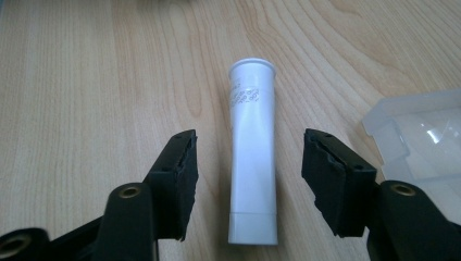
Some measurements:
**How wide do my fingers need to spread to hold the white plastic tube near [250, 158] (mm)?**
18

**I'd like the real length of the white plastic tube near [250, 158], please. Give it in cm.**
8.8

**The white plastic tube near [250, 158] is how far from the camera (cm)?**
10.6

